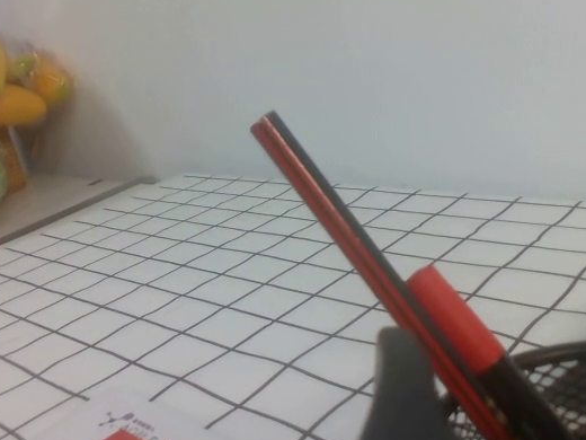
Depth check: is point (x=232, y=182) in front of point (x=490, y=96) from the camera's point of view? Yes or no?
no

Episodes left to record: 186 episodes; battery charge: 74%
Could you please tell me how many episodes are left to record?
186 episodes

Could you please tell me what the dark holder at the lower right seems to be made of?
Metal mesh

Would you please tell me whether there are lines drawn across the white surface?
Yes, there are

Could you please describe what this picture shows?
Long red and black sticks and a thick red-ended item lean out of a dark mesh holder on a white surface with a black grid, with some yellow and orange items blurred in the background at the left.

